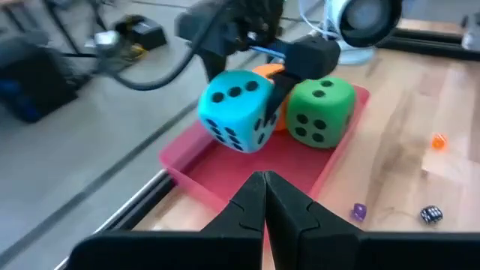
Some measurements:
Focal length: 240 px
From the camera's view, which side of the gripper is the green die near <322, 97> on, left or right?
right
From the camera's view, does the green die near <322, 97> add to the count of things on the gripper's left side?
no
